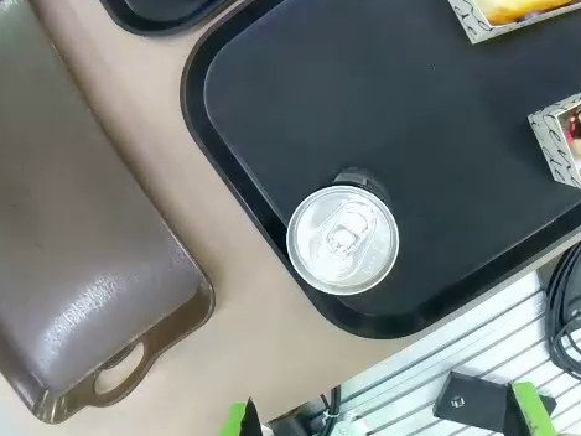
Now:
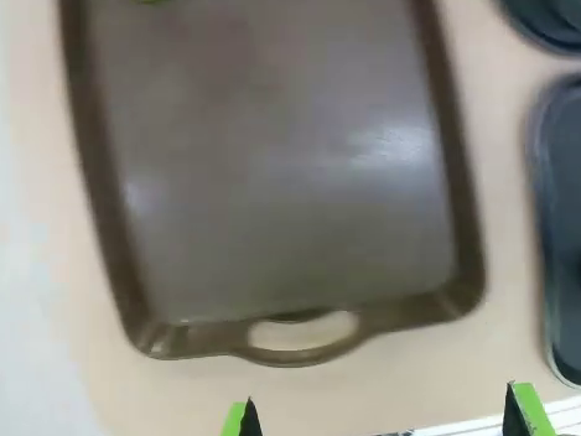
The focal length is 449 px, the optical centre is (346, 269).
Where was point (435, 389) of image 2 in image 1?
[255, 383]
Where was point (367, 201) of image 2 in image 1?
[105, 249]
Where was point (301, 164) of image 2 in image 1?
[56, 244]
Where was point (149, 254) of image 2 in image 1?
[20, 349]
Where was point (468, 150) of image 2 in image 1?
[148, 167]
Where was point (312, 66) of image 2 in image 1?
[29, 169]
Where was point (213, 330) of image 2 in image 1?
[76, 389]
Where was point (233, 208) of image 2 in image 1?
[40, 296]
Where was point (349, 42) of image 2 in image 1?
[40, 136]
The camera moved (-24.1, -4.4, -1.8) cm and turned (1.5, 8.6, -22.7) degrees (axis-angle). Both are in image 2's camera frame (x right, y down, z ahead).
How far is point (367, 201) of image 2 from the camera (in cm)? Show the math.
In image 1: (105, 249)
Lens distortion: too large to triangulate
Estimated depth ≈ 32.3 cm
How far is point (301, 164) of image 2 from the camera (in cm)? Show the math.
In image 1: (56, 244)
Lens distortion: too large to triangulate
Estimated depth ≈ 31.6 cm
